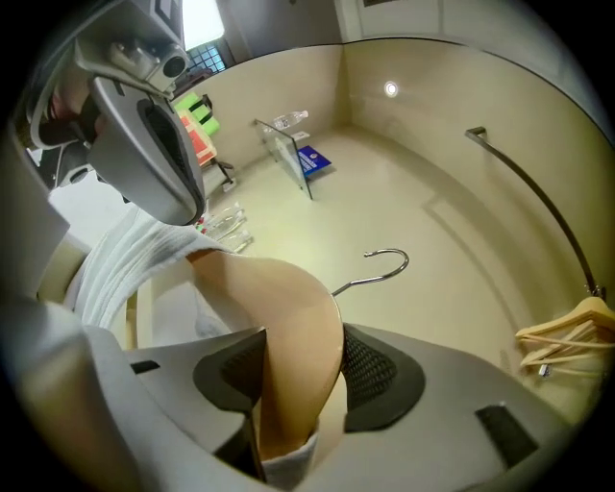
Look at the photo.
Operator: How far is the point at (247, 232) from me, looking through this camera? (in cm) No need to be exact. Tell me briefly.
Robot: The depth of the point at (247, 232) is 52 cm.
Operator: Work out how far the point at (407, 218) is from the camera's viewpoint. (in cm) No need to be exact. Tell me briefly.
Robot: The point at (407, 218) appears at a camera distance of 44 cm.
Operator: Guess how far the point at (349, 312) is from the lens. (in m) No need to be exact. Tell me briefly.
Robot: Looking through the camera, the point at (349, 312) is about 0.36 m away.
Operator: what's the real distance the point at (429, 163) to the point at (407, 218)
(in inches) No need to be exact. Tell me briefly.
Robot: From the point at (429, 163) to the point at (407, 218) it is 16 in.
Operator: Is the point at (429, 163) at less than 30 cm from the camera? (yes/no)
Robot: No
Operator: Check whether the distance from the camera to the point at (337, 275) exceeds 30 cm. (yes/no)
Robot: Yes
